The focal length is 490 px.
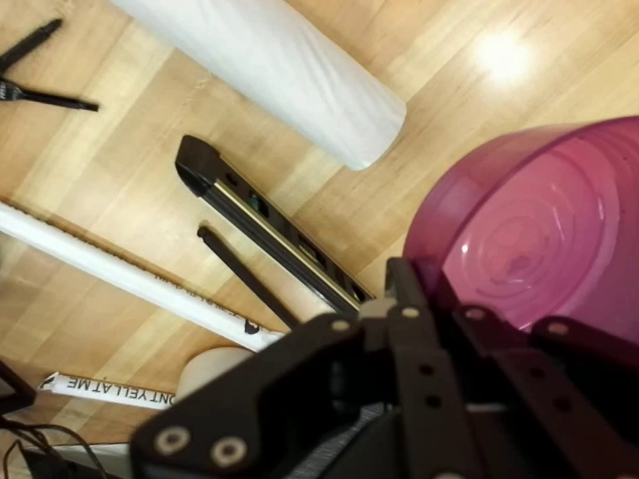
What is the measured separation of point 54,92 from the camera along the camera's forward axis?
0.990ft

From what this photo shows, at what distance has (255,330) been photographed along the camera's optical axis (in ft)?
1.381

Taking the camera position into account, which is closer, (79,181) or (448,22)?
(448,22)

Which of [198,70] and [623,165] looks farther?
[198,70]

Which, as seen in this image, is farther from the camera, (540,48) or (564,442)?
(540,48)

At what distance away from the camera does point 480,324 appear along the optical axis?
12.1 cm

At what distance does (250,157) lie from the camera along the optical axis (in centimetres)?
33.7

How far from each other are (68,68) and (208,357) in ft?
0.821

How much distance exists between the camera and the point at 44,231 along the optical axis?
13.67 inches

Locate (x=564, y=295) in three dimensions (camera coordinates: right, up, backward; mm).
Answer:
(106, -24, -210)

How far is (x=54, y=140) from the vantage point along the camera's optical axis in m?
0.319

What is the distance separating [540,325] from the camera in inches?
4.73

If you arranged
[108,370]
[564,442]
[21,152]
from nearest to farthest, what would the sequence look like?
1. [564,442]
2. [21,152]
3. [108,370]

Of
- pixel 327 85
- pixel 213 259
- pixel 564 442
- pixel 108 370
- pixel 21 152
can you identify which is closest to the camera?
pixel 564 442

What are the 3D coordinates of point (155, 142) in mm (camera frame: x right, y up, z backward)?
(-108, 64, -325)

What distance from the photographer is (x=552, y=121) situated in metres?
0.339

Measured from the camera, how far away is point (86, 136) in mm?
320

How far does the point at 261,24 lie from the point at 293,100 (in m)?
0.041

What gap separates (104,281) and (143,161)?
114 mm

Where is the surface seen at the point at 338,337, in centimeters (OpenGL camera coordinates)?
(0.4, -2.3, -11.3)

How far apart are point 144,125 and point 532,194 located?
9.52 inches

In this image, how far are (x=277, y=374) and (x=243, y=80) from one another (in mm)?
199

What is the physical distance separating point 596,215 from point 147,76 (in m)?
0.258
